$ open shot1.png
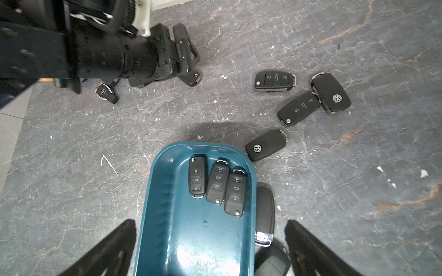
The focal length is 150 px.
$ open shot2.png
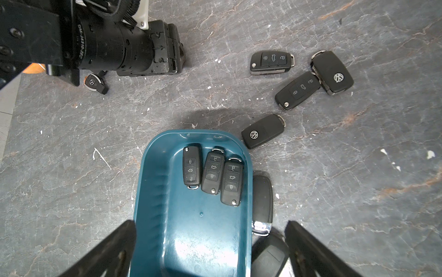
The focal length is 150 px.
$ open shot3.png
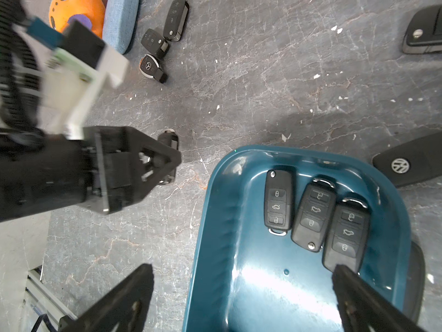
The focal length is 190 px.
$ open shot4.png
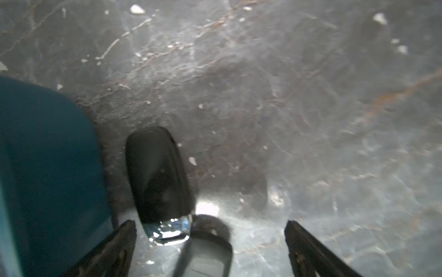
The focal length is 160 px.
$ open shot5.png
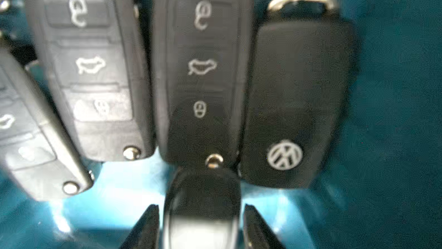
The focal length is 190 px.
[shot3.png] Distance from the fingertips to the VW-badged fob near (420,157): 17.4cm.
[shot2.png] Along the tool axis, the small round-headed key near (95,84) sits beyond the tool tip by 31.0cm.
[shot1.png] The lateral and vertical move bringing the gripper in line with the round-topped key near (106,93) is 26.4cm left and 1.0cm up.
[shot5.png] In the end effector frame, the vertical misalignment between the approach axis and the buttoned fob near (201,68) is 7.1cm up.
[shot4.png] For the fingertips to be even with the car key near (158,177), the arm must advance 1.7cm.
